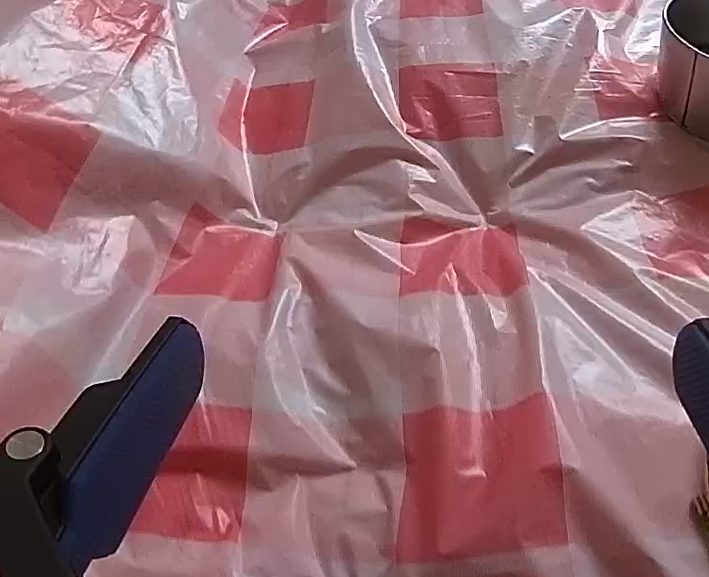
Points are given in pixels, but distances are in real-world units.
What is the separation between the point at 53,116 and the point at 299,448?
0.577 ft

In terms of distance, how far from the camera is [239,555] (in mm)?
177

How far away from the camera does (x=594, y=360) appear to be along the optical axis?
19.8cm

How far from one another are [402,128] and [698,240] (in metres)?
0.163

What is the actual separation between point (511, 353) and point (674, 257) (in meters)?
0.090

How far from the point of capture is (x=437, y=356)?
0.696ft

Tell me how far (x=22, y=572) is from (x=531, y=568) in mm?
147

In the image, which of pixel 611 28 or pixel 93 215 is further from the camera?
pixel 611 28

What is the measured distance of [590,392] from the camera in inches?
7.46

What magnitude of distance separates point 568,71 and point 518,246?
12.9 cm

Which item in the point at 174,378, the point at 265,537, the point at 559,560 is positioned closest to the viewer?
the point at 174,378

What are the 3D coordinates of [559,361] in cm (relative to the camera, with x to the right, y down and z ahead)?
(7.3, 2.9, 20.1)

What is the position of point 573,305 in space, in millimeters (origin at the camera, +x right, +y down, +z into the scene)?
(85, 9, 218)

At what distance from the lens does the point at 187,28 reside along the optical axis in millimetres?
319

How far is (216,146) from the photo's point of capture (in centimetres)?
30.0

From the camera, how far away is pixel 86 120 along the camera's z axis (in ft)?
0.790

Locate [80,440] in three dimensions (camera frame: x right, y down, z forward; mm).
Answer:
(-42, 25, 80)

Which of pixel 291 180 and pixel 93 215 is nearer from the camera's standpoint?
pixel 93 215

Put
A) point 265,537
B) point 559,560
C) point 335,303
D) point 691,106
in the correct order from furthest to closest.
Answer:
point 691,106
point 335,303
point 265,537
point 559,560

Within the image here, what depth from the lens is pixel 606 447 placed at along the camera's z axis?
174 millimetres

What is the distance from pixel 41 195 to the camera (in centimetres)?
22.1

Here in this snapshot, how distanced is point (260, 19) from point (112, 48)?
0.146m

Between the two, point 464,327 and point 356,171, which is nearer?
point 464,327
